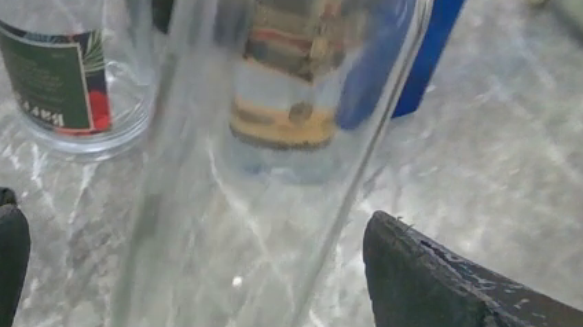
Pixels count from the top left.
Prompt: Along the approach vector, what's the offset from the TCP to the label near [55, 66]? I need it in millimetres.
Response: About 158 mm.

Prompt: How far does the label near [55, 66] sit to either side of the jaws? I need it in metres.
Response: 0.084 m left.

